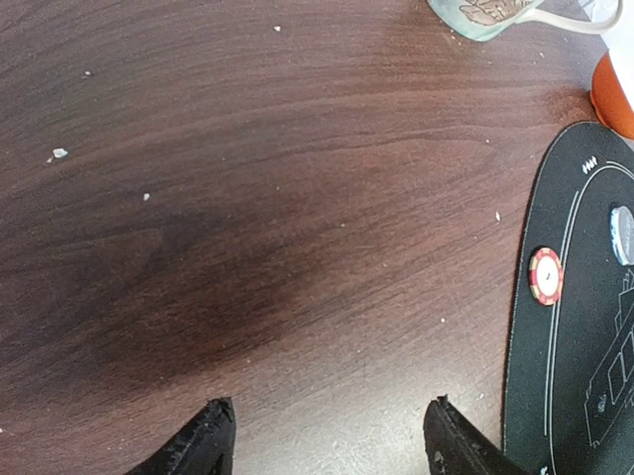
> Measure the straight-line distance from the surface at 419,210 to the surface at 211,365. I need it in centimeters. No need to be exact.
About 13 cm apart.
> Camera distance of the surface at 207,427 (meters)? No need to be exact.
Roughly 0.08 m.
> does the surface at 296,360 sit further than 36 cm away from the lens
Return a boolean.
false
